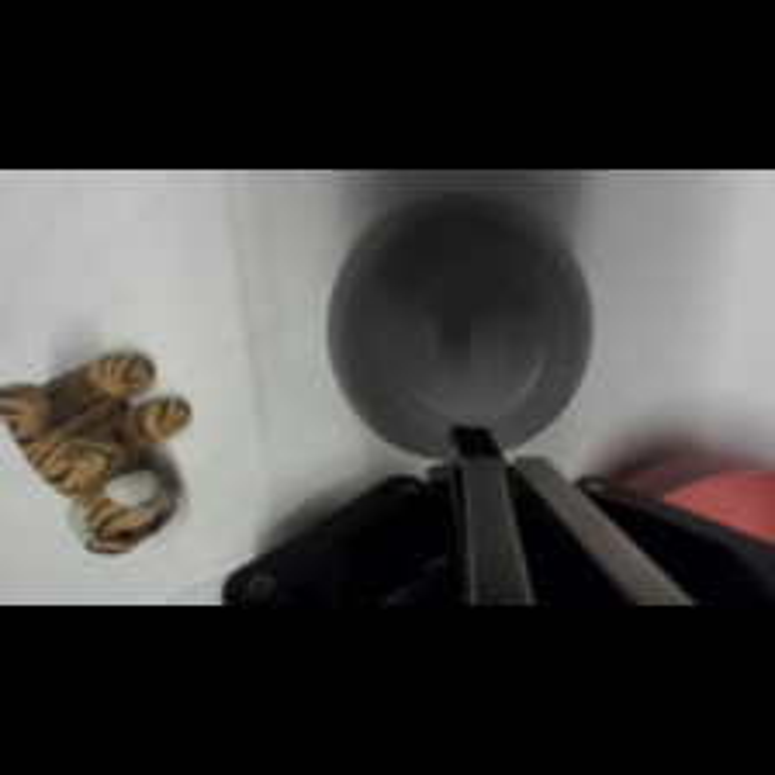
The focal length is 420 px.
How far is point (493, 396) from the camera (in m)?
0.23
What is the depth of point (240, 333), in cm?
29.1
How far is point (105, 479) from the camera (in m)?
0.27
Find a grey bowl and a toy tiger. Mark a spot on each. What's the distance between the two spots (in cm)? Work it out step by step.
Grey bowl: pixel (448, 309), depth ≈ 22.0 cm
Toy tiger: pixel (81, 430), depth ≈ 27.0 cm
Offset across the image ≈ 23.9 cm
Depth offset = 27.0 − 22.0 = 5.0 cm
Distance = √(offset across the image² + depth offset²) = √(23.9² + 5.0²) = 24.4 cm
